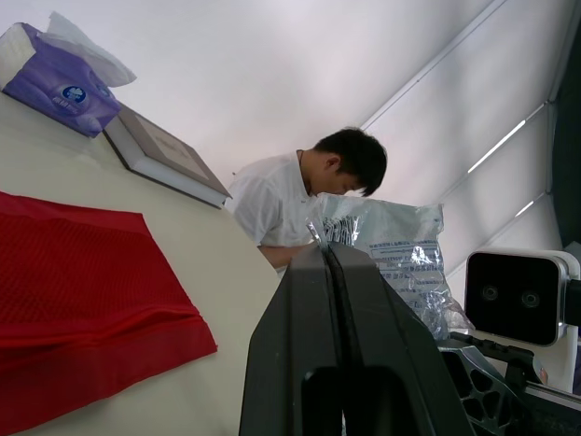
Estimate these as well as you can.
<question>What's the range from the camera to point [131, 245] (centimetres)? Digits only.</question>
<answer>36.8</answer>
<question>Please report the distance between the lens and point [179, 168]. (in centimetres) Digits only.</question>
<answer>63.0</answer>
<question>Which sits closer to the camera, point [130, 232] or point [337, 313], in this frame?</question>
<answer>point [337, 313]</answer>
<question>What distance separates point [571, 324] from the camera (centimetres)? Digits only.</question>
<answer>15.8</answer>
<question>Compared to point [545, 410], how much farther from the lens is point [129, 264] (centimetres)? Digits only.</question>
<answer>21.7</answer>
